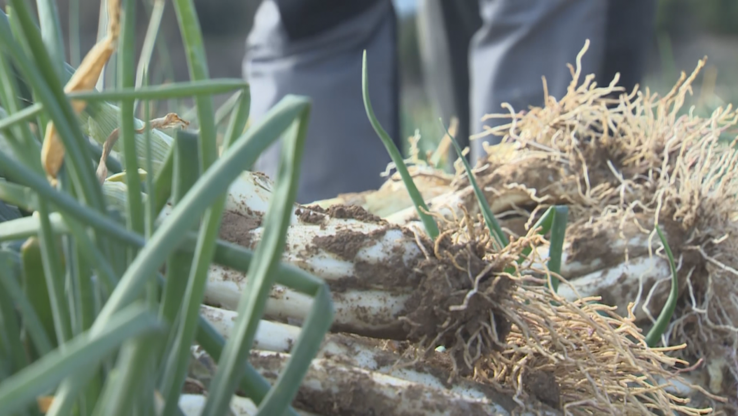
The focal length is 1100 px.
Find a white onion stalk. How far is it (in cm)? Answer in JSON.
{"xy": [348, 354], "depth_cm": 60.6}
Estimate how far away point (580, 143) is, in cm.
89.1
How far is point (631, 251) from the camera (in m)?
0.817
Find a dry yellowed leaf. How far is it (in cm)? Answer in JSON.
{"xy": [151, 124], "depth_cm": 63.7}
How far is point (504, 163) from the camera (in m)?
0.901
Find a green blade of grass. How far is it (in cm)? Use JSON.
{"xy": [397, 158], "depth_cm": 66.5}
